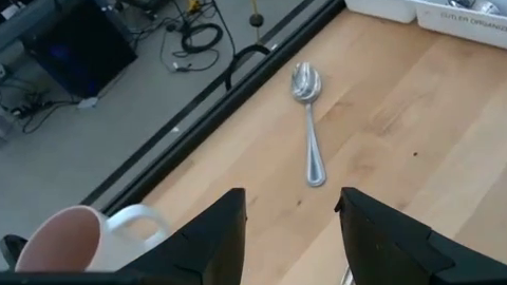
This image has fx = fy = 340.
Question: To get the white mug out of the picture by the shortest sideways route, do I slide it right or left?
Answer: left

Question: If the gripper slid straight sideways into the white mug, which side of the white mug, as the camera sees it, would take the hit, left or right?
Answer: right

